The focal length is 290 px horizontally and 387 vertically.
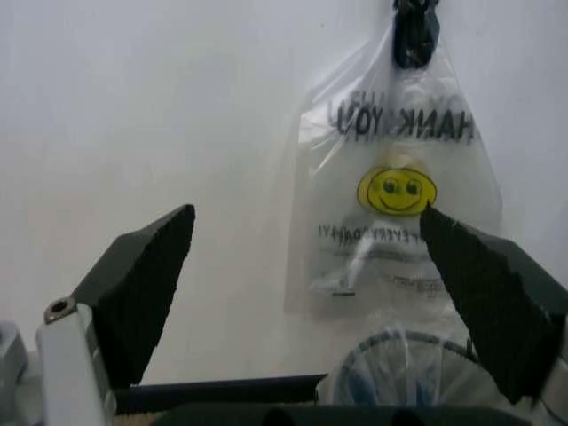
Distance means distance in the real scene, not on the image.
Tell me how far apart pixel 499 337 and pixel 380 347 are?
31.5 cm

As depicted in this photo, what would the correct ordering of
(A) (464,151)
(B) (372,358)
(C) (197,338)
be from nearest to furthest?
1. (B) (372,358)
2. (A) (464,151)
3. (C) (197,338)

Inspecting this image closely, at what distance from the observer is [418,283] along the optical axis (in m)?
0.49

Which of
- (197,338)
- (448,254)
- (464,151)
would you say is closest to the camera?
(448,254)

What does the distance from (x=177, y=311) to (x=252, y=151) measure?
0.26 meters

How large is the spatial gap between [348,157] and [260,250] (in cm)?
19.3

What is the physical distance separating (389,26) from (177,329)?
520 mm

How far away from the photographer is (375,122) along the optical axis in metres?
0.44

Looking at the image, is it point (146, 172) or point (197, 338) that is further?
point (197, 338)

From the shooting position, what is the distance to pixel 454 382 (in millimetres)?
374

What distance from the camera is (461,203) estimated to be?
45.9cm

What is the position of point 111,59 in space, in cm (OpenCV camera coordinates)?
(-24.1, -16.4, 40.7)

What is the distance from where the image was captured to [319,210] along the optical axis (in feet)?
1.48

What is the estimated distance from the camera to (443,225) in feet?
0.36

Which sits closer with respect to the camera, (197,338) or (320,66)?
(320,66)

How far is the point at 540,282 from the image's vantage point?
7.7cm

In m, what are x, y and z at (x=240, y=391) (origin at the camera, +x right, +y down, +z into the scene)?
(-0.084, 0.274, 0.592)

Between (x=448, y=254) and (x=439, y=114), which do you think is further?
(x=439, y=114)

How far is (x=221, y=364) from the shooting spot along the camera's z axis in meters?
0.57

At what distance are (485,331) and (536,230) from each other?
2.144 ft

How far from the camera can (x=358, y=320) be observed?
0.52 meters

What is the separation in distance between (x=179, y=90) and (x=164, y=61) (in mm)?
35

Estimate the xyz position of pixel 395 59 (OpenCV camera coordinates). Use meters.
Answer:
(0.169, -0.171, 0.429)
